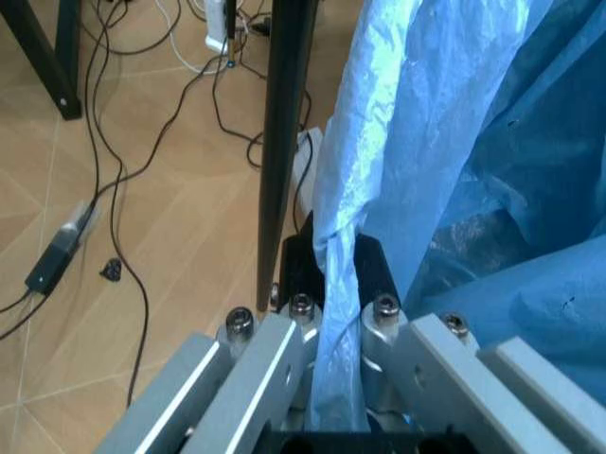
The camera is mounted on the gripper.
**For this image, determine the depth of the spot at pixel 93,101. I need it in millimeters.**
998 millimeters

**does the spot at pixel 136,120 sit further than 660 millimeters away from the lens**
yes

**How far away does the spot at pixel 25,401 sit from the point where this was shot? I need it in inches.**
26.5 inches

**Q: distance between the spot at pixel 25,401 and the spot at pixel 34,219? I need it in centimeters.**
36.5 centimeters

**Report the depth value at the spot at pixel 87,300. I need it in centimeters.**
76.4 centimeters

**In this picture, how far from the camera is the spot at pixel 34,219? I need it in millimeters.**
829 millimeters

